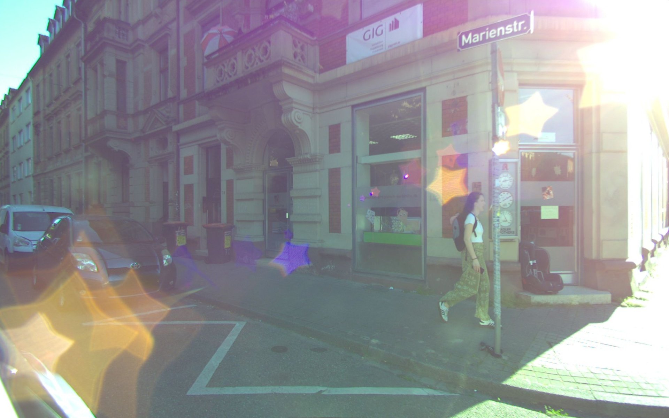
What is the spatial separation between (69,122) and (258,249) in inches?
794

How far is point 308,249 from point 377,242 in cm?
165

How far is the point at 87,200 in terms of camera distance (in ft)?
61.4

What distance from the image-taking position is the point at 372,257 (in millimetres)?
6878

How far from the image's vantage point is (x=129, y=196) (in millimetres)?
15359

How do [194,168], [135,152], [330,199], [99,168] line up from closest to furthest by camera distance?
[330,199]
[194,168]
[135,152]
[99,168]

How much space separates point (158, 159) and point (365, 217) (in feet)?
30.9

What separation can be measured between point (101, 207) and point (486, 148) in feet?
59.4

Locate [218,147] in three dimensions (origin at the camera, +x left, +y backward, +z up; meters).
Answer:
(3.47, -10.88, 1.83)

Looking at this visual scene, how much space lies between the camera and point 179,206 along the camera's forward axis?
38.6 ft

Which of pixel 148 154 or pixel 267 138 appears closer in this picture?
pixel 267 138

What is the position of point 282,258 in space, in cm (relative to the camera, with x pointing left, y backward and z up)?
(120, -883, -125)

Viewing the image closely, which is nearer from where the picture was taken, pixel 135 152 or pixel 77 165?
pixel 135 152

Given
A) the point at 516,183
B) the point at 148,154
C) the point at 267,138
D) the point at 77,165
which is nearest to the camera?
the point at 516,183

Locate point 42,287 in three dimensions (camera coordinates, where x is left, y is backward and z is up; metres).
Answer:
(5.81, -7.05, -1.57)

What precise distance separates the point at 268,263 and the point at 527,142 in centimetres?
635

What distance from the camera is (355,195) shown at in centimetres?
701

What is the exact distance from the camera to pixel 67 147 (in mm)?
21649

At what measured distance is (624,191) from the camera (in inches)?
215

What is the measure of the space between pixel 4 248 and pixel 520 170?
11.4 metres

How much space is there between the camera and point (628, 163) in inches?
216

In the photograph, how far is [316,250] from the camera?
24.7 feet
